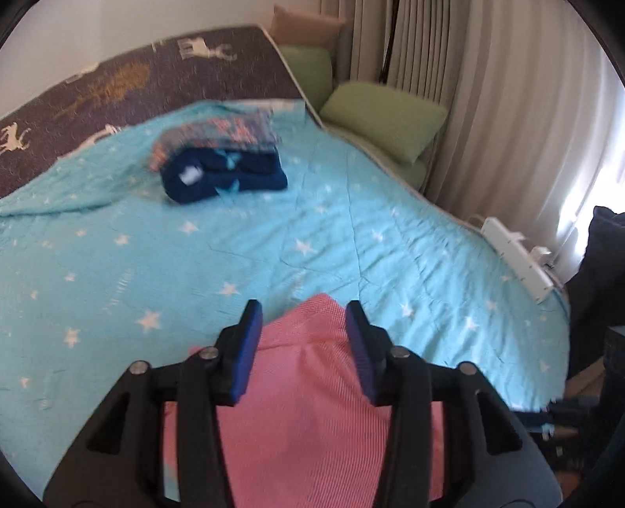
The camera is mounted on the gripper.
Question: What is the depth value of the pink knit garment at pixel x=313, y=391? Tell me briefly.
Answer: About 14.2 cm.

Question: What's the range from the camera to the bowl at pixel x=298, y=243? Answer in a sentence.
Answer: I don't see any bowl in this image.

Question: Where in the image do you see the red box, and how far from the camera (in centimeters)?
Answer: This photo doesn't show any red box.

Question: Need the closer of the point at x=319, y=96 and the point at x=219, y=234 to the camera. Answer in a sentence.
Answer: The point at x=219, y=234 is the nearer one.

